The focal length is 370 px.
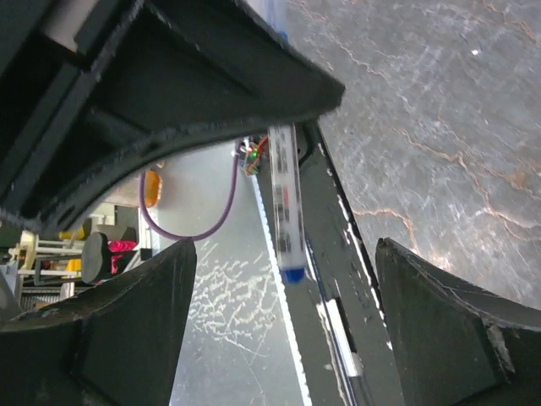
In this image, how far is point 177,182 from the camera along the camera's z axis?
729mm

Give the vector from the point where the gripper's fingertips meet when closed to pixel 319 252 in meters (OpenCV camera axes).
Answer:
(0.045, 0.034, 0.225)

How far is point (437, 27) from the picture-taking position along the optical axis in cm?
30.1

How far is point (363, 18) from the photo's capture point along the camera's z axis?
0.38 metres

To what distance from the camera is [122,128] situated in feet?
0.38

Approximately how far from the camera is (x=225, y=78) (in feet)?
0.44

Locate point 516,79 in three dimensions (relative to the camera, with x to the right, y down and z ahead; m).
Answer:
(0.170, -0.086, 0.243)

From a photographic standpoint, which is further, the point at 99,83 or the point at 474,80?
the point at 474,80

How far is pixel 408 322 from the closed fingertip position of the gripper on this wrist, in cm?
5.9

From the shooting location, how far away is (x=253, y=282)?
46.1 centimetres

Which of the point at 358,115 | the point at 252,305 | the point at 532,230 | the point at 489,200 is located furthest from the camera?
the point at 252,305

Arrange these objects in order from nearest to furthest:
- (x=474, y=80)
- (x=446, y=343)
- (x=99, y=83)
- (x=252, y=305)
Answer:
1. (x=446, y=343)
2. (x=99, y=83)
3. (x=474, y=80)
4. (x=252, y=305)

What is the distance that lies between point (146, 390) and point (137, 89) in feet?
0.30

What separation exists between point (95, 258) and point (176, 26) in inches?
100.28

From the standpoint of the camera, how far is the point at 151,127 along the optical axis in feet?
0.40

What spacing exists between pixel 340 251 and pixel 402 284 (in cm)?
24.5

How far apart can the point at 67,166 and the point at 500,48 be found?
28.7 cm

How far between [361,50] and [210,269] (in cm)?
36.9

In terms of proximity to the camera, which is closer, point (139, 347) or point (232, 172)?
point (139, 347)

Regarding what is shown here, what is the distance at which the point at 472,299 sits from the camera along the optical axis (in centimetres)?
8.1

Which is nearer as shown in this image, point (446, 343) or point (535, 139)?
point (446, 343)

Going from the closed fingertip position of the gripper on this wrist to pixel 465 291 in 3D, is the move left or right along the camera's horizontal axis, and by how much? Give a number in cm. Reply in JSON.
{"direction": "right", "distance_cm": 4.2}

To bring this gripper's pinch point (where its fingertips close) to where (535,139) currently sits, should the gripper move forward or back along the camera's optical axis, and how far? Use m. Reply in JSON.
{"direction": "forward", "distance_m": 0.078}

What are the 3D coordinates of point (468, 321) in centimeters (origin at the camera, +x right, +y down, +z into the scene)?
(3.9, 2.4, 7.0)

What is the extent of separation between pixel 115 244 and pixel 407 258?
3052 millimetres

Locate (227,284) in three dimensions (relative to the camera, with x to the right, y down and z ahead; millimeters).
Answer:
(-58, 113, 509)

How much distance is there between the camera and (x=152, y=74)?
12.5 centimetres
